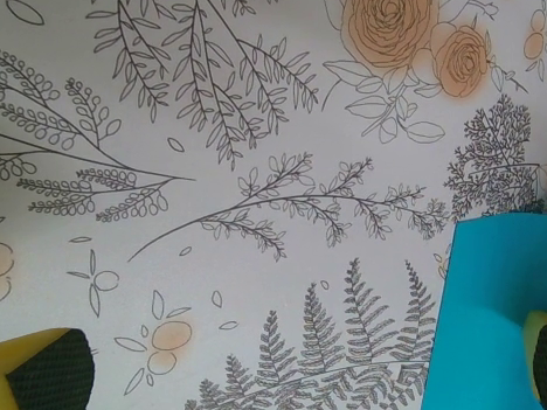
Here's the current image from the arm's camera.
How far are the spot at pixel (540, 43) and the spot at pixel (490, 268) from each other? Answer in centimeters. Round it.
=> The 3D distance between the spot at pixel (540, 43) and the spot at pixel (490, 268) comes to 11 centimeters.
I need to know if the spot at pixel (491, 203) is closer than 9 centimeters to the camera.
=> no
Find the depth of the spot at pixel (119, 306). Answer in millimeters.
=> The distance from the camera to the spot at pixel (119, 306) is 141 millimeters.
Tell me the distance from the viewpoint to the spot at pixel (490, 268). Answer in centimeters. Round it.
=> The spot at pixel (490, 268) is at a depth of 22 centimeters.
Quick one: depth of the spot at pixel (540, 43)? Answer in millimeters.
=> The distance from the camera to the spot at pixel (540, 43) is 185 millimeters.
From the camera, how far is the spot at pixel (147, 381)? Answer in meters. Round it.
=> Along the camera's viewing axis, the spot at pixel (147, 381) is 0.15 meters out.
